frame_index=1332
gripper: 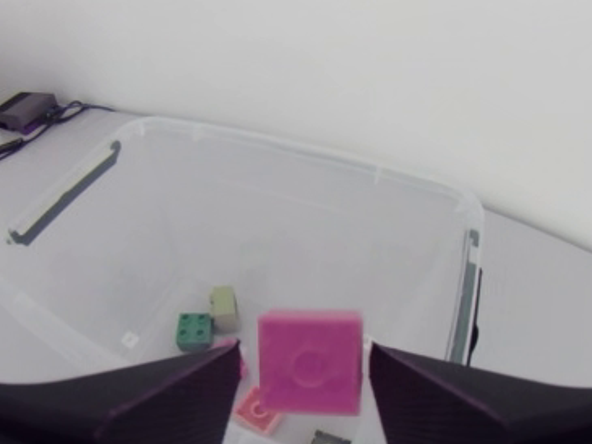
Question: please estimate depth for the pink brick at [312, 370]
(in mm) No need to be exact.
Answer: 121 mm

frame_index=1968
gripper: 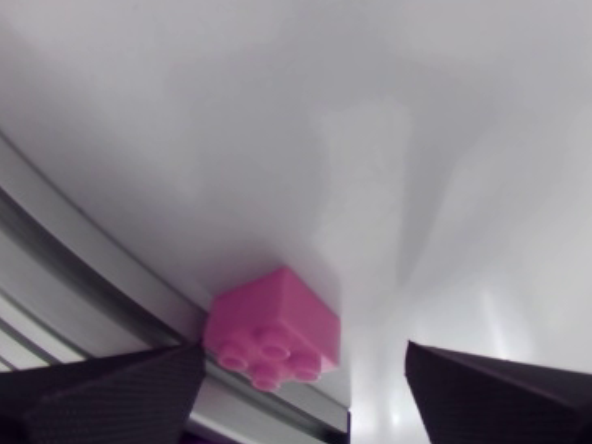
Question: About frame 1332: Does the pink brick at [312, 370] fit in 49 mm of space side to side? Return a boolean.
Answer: true

